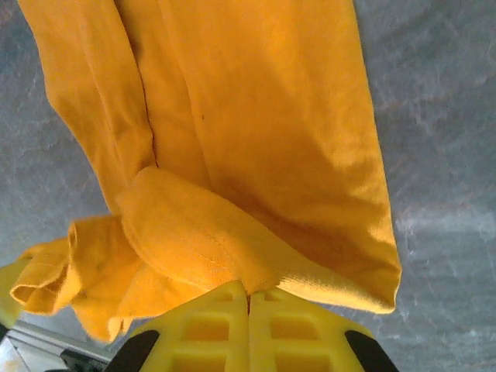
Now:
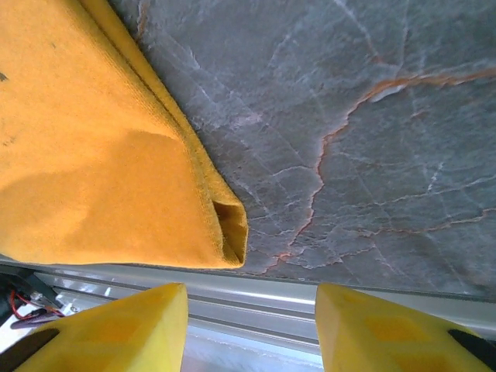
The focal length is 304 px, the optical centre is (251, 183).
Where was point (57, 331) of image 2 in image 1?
on the gripper
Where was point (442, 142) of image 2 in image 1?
out of view
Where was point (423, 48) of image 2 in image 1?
out of view
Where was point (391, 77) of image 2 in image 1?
out of view
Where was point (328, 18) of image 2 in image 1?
out of view
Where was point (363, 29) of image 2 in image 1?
out of view
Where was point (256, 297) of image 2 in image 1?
out of view
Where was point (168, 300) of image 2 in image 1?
on the gripper
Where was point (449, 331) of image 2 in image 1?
on the gripper
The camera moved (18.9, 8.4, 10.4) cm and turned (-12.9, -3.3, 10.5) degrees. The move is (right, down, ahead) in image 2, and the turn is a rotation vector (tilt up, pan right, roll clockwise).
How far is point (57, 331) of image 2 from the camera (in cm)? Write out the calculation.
Same point in image 1: it moves with the camera, so can't triangulate
Depth by eye ~ 6.3 cm
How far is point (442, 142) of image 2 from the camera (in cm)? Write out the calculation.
Same point in image 1: out of view, so can't triangulate
Depth by eye ~ 7.3 cm
